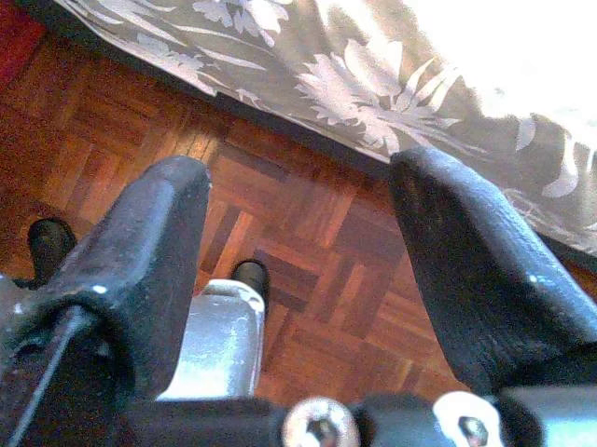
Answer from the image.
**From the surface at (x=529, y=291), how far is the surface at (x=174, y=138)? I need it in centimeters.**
In the real scene, the surface at (x=529, y=291) and the surface at (x=174, y=138) are separated by 66.5 cm, point to point.

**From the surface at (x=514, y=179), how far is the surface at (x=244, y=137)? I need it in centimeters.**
In the real scene, the surface at (x=514, y=179) and the surface at (x=244, y=137) are separated by 43.9 cm, point to point.

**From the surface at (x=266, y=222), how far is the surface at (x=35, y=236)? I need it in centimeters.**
In the real scene, the surface at (x=266, y=222) and the surface at (x=35, y=236) are separated by 38.3 cm, point to point.

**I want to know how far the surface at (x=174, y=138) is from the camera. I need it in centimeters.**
The scene depth at the surface at (x=174, y=138) is 65.4 cm.

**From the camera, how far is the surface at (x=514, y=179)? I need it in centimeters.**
Relative to the camera, the surface at (x=514, y=179) sits at a depth of 37.0 cm.

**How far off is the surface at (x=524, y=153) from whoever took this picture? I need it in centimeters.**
Seen from the camera, the surface at (x=524, y=153) lies at a depth of 32.4 cm.

